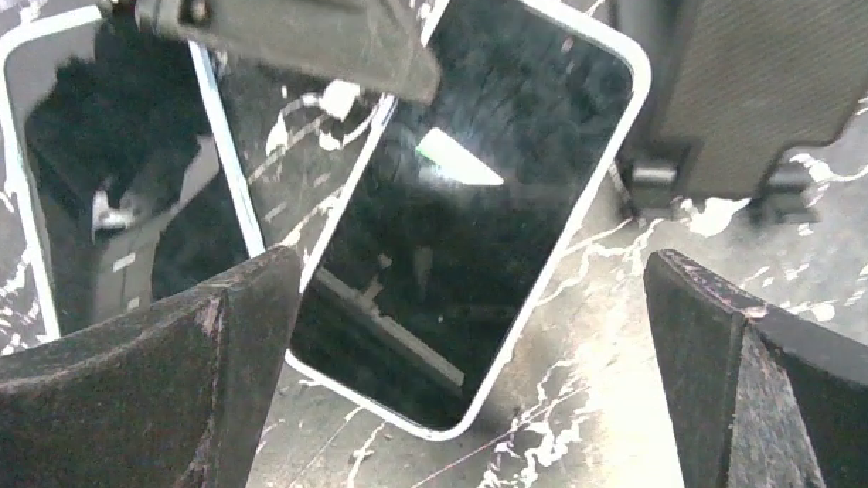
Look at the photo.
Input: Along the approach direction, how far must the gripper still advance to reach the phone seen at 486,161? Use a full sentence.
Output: Along the gripper's pointing direction, the phone seen at 486,161 lies ahead of the fingertips by 59 mm.
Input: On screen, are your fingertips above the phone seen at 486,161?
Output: No.
